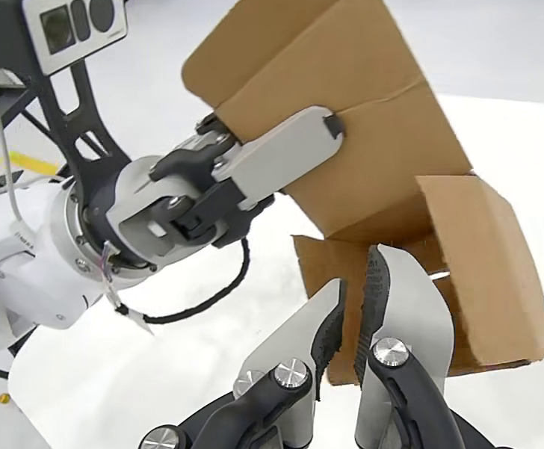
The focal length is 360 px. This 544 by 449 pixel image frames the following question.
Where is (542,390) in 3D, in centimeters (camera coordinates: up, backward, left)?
(-12.6, -22.8, -20.1)

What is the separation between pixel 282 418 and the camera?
0.080 m

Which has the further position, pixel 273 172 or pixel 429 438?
pixel 273 172

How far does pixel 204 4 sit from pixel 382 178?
3.354m

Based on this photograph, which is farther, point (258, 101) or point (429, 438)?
point (258, 101)

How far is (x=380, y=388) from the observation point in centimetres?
7.6

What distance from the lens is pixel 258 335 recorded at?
368 mm

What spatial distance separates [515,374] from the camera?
24.2cm

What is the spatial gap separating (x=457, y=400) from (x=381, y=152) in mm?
222

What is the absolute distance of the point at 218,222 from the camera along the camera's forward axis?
167 mm

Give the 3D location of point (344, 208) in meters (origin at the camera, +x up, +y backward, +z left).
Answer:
(0.005, -0.170, -0.030)

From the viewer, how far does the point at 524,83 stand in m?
1.248

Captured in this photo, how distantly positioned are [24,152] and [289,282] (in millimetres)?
2543

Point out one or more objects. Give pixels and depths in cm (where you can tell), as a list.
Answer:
- carton [391,152]: 14.5 cm
- small side wall [489,263]

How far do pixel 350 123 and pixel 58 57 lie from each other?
133mm

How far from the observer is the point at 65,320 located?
271 millimetres

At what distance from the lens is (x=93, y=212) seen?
223mm

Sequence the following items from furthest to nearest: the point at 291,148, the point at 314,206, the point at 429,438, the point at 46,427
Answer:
the point at 46,427, the point at 314,206, the point at 291,148, the point at 429,438
